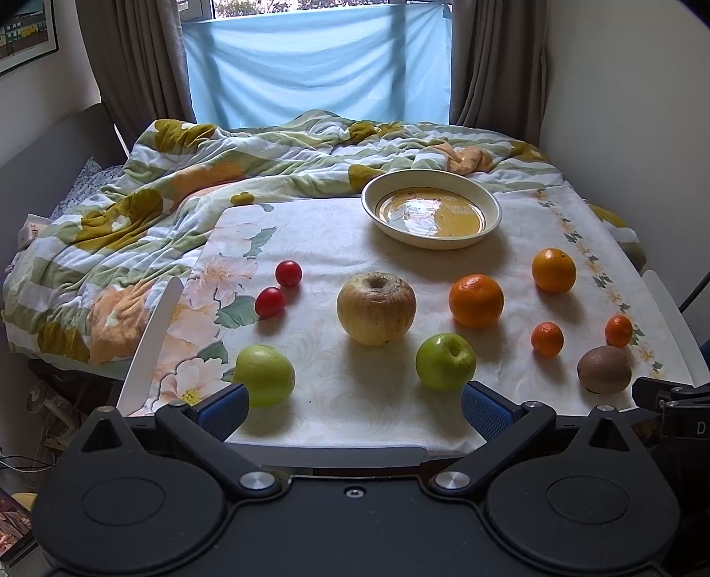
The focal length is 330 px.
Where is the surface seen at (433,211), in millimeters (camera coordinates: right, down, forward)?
(112, -142, 452)

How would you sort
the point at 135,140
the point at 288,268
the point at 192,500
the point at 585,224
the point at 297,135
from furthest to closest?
the point at 135,140 → the point at 297,135 → the point at 585,224 → the point at 288,268 → the point at 192,500

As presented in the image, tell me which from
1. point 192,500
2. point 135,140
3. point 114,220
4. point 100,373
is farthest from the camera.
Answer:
point 135,140

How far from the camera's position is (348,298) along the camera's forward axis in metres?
0.28

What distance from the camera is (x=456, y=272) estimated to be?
37.4 centimetres

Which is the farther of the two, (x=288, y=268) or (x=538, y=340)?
(x=288, y=268)

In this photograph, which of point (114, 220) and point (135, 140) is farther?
point (135, 140)

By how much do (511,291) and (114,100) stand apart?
1777 millimetres

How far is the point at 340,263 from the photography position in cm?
39.1

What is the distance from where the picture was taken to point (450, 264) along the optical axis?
38.4 centimetres

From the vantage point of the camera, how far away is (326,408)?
271 millimetres

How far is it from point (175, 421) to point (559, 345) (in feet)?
1.04

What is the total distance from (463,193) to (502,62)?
1193 mm

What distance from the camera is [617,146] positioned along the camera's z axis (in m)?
0.74

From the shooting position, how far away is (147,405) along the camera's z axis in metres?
0.27

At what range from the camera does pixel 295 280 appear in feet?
1.18

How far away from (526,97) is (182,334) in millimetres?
1631

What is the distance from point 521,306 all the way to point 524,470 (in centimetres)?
31.6

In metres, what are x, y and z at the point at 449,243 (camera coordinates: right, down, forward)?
(0.110, -0.078, 0.373)

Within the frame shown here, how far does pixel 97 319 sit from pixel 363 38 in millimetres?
1509

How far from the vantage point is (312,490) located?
5.9 centimetres

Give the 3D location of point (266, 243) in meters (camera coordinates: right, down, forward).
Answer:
(-0.119, -0.090, 0.426)

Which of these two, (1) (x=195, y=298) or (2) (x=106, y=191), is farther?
(2) (x=106, y=191)
